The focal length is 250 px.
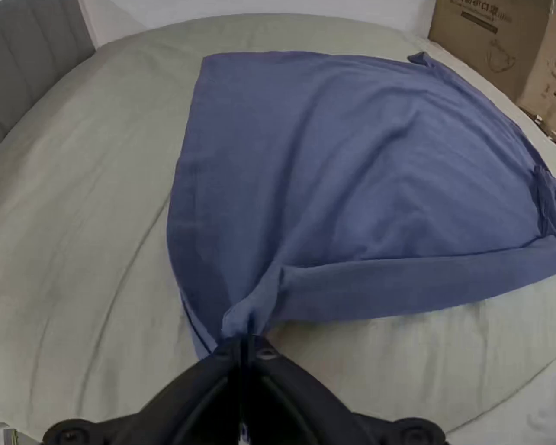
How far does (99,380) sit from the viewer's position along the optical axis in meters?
0.103

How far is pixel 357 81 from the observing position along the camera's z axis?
33.9 cm

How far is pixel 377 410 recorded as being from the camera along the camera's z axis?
109mm

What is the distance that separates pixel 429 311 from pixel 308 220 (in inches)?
4.31

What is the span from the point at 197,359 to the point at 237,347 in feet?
0.157

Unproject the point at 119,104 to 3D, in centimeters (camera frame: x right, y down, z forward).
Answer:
(-23.0, -18.4, 29.2)

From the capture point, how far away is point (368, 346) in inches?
5.16

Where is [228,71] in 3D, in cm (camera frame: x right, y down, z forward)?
(-7.1, -24.1, 34.0)

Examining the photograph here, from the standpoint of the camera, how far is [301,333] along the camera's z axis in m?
0.134

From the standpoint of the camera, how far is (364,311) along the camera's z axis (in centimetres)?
14.0

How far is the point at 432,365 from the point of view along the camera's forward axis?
0.123 m

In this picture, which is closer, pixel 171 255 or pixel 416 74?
pixel 171 255

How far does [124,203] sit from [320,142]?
192mm

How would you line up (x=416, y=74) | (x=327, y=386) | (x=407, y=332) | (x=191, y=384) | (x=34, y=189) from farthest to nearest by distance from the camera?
(x=416, y=74)
(x=34, y=189)
(x=407, y=332)
(x=327, y=386)
(x=191, y=384)

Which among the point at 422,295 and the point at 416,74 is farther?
the point at 416,74

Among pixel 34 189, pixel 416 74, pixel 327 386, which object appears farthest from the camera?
pixel 416 74

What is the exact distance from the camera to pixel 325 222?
177 millimetres

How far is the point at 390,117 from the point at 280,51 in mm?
269

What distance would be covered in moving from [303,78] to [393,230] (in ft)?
0.879

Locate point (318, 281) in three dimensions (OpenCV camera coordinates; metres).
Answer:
(0.024, 0.034, 0.142)

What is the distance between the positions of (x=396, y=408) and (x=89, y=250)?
0.800ft

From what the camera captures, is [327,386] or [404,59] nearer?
[327,386]

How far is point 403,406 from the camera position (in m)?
0.109
